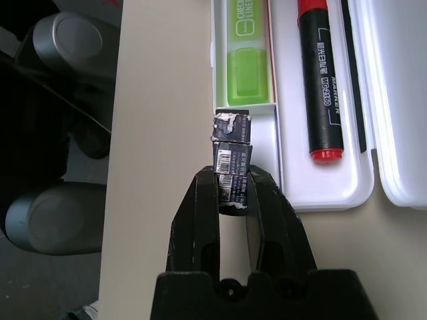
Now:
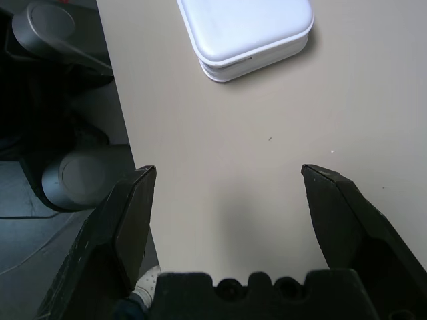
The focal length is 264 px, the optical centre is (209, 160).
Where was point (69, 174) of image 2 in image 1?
[40, 215]
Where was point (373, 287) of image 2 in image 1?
on the gripper
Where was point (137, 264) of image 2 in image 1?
on the gripper
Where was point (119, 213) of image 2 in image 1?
on the gripper
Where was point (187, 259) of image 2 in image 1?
out of view
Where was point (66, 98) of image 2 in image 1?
[67, 122]
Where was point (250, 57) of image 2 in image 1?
hidden
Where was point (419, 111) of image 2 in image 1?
out of view
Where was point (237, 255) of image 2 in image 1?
out of view
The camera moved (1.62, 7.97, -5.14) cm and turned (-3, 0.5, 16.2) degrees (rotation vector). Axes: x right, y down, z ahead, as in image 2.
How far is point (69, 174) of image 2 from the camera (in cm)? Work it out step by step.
In image 1: (40, 215)
Lens distortion: small
Without the rotation = (40, 215) rotated by (3, -0.5, -16.2) degrees = (59, 246)
Disparity in y = 246 - 174 = 72 px
Pixels from centre = 246 - 160 = 86 px
Depth = (focal length · move down - pixels from centre · move ahead) / disparity = (264 · 7.97 - 86 · (-5.14)) / 72 = (2104.08 - (-442.04)) / 72 = 2546.12 / 72 = 35.4 cm
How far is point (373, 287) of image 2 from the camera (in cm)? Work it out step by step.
In image 1: it moves with the camera, so can't triangulate
Depth ≈ 7.7 cm
